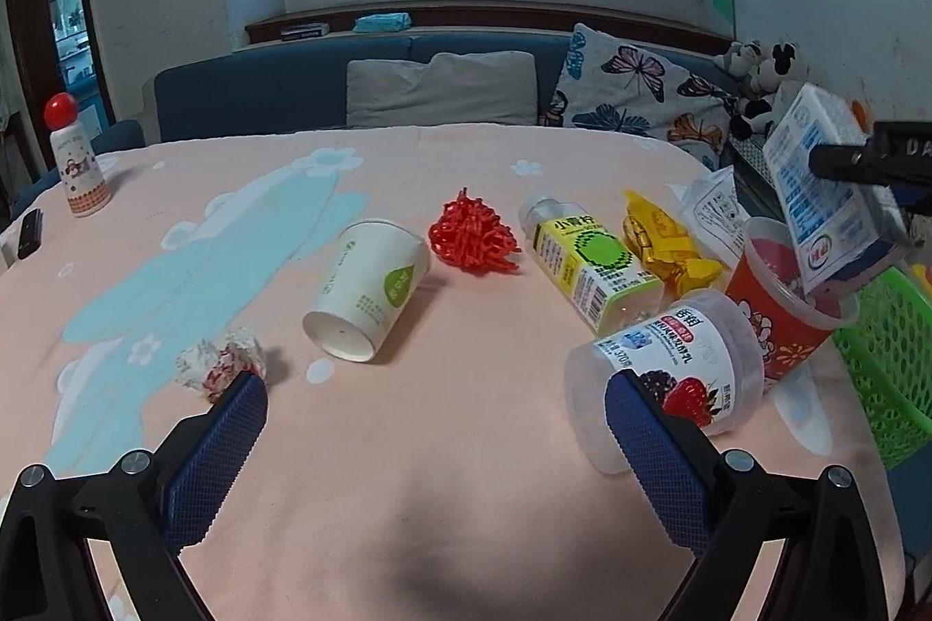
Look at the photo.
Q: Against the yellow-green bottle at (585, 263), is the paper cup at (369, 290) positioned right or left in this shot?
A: left
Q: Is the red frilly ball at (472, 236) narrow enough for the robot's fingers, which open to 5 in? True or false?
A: true
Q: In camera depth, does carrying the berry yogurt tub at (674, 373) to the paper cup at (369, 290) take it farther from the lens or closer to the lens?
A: farther
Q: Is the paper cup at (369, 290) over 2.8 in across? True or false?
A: false
